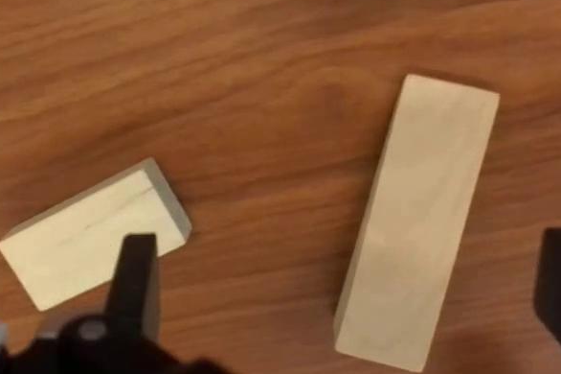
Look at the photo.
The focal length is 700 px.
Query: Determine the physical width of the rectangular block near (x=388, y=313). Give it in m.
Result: I'd put it at 0.032 m.
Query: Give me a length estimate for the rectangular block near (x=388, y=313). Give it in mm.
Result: Maybe 98 mm.
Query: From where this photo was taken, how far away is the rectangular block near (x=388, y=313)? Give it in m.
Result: Maybe 0.239 m.
